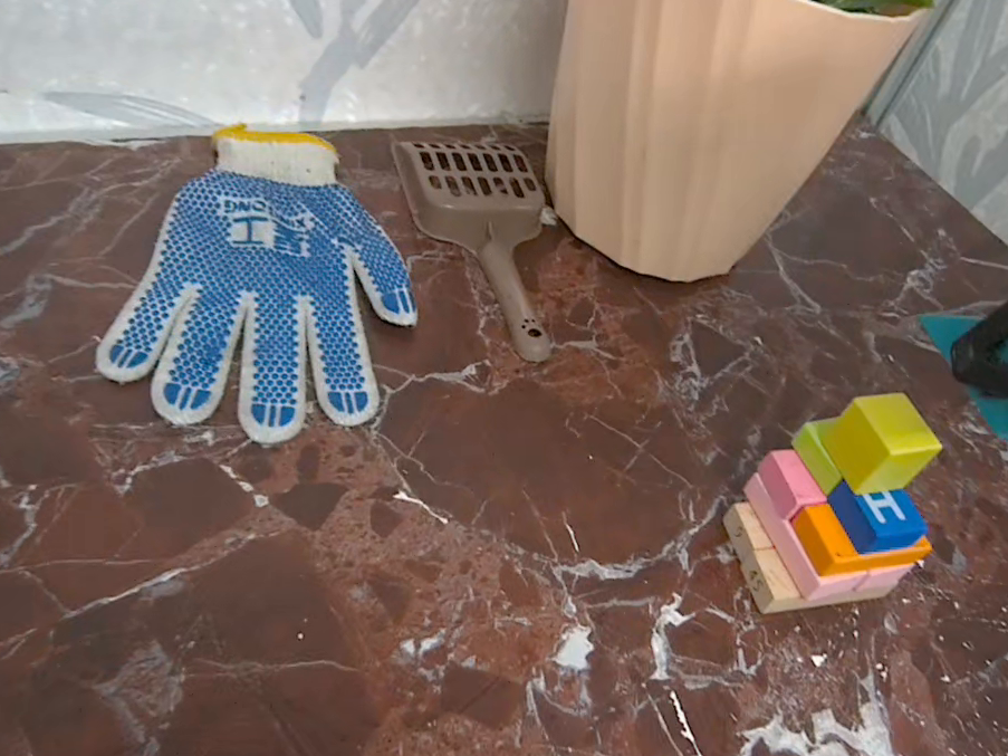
Looking at the yellow cube located at (879, 439) and the blue dotted glove located at (268, 248), what sits nearer the lens is the yellow cube.
The yellow cube located at (879, 439) lies at a distance from the blue dotted glove located at (268, 248) of about 32 cm.
The orange block located at (826, 546) is at a depth of 34 cm.
To fit around the yellow cube located at (879, 439), the fingers should spread 4 cm.
